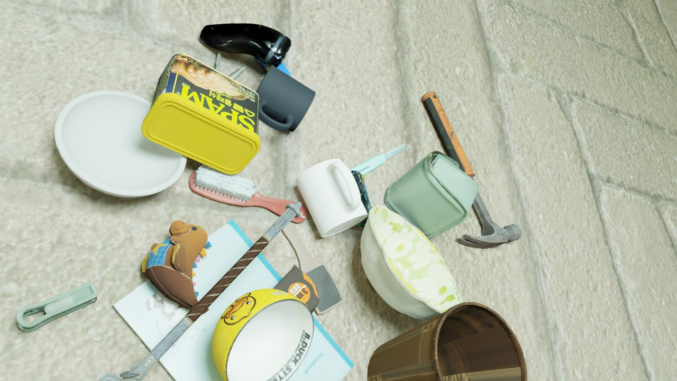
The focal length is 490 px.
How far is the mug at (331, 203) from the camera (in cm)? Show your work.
Opposite edges: (317, 163), (348, 229)
Actual size across the line of sight ≈ 10.2 cm
Size in the image = √((348 − 317)² + (229 − 163)²) = 73 px
Distance = focal length × actual size ÷ size in the image = 490 × 10.2 ÷ 73 = 68.5 cm
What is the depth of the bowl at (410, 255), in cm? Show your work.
Opposite edges: (370, 208), (444, 312)
Actual size across the line of sight ≈ 17.9 cm
Size in the image = √((444 − 370)² + (312 − 208)²) = 128 px
Distance = focal length × actual size ÷ size in the image = 490 × 17.9 ÷ 128 = 68.5 cm
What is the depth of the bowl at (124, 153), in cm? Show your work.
Opposite edges: (61, 158), (185, 158)
Actual size across the line of sight ≈ 15.2 cm
Size in the image = 185 − 61 = 124 px
Distance = focal length × actual size ÷ size in the image = 490 × 15.2 ÷ 124 = 60.1 cm
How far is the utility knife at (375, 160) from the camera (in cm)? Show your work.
Opposite edges: (352, 171), (406, 144)
Actual size across the line of sight ≈ 10.0 cm
Size in the image = √((406 − 352)² + (171 − 144)²) = 60 px
Distance = focal length × actual size ÷ size in the image = 490 × 10.0 ÷ 60 = 81.7 cm
